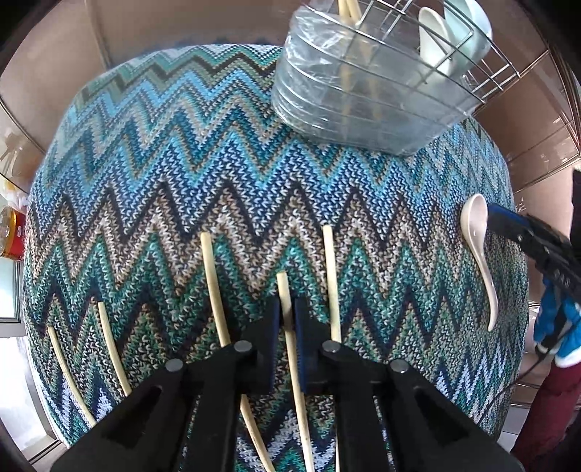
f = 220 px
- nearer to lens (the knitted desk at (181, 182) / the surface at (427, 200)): The knitted desk at (181, 182)
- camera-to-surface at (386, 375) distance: 6 cm
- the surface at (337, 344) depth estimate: 8 cm
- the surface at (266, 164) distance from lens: 14 cm
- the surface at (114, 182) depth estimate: 11 cm
